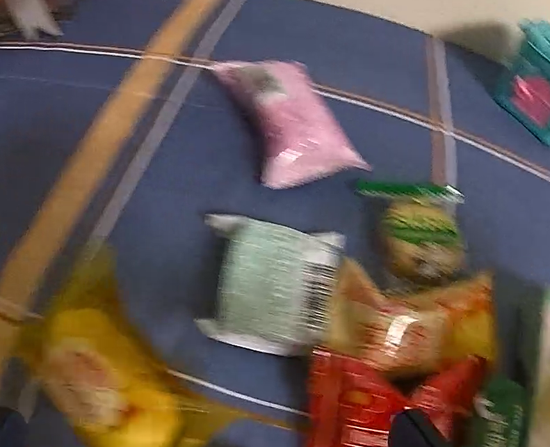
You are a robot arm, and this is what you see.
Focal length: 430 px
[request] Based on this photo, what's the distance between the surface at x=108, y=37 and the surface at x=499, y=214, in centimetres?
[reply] It comes to 34.6 centimetres.
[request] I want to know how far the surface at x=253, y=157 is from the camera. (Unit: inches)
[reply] Maybe 10.8 inches.
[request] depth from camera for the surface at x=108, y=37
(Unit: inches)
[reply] The camera is 13.3 inches from the surface at x=108, y=37.
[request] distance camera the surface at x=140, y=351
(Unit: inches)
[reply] I'd estimate 7.0 inches.
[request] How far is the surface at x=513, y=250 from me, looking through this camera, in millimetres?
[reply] It's 264 millimetres away.
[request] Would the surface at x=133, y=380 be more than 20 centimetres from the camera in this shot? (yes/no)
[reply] no
